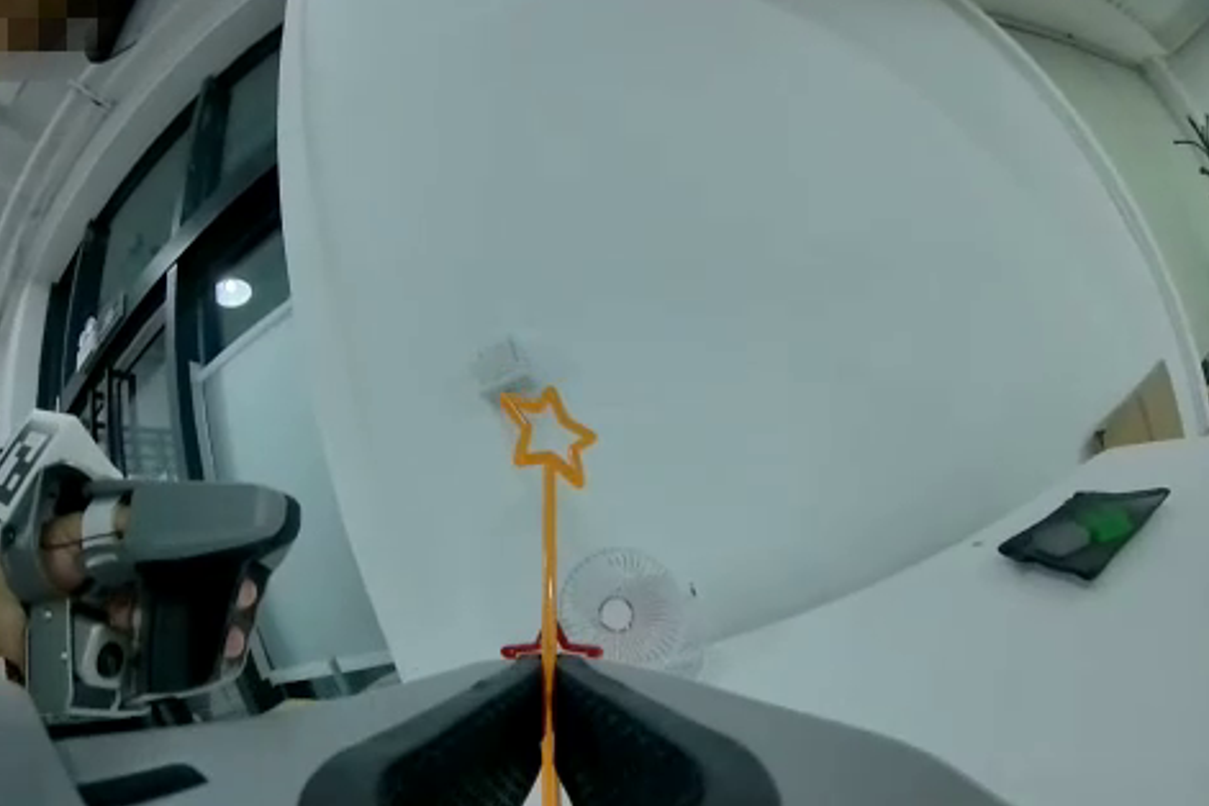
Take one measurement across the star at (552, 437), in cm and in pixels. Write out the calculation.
Real size ≈ 11.8 cm
Opposite edges: (516, 445), (589, 430)
Apparent size = sqrt((589 - 516)^2 + (445 - 430)^2) = 75 px
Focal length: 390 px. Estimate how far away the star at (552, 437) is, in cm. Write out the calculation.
Depth = focal length * real size / apparent size = 390 * 11.8 / 75 = 61.4 cm
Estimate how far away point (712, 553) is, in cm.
55.1
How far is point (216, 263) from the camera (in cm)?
130.4
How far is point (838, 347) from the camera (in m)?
0.523
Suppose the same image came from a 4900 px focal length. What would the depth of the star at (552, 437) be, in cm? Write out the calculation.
Depth = focal length * real size / apparent size = 4900 * 11.8 / 75 = 770.9 cm
